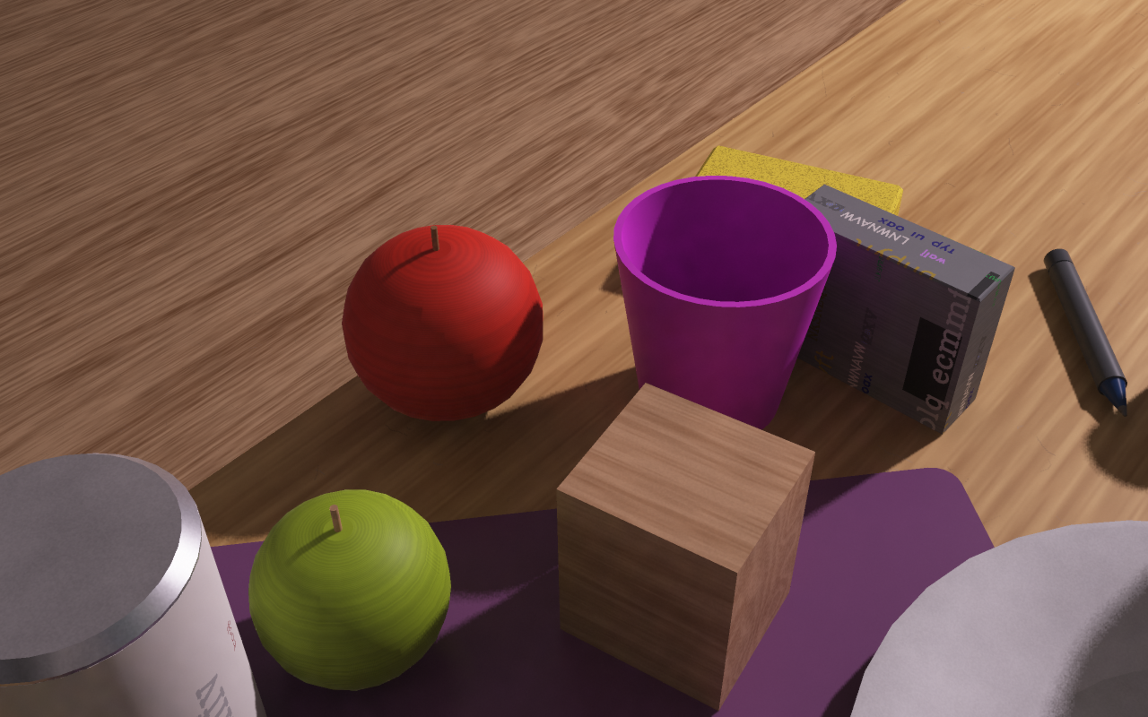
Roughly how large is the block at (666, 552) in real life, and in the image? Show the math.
Real span: about 9.1 cm
Edge pixels: (613, 655), (735, 420)
Span in the image = sqrt((735 - 613)^2 + (655 - 420)^2) = 265 px
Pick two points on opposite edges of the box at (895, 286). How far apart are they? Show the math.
Real span: about 7.5 cm
Edge pixels: (852, 386), (921, 226)
Span in the image = sqrt((921 - 852)^2 + (386 - 226)^2) = 174 px
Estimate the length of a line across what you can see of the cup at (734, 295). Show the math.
Real span: about 7.5 cm
Edge pixels: (617, 257), (810, 321)
Span in the image = sqrt((810 - 617)^2 + (321 - 257)^2) = 203 px
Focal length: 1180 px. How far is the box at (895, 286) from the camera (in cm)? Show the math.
Depth = focal length * real span / span in the image = 1180 * 7.5 / 174 = 50.9 cm
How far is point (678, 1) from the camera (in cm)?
243.9
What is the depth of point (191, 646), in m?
0.306
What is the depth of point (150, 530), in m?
0.305
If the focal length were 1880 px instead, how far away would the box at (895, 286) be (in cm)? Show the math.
Depth = focal length * real span / span in the image = 1880 * 7.5 / 174 = 81.0 cm
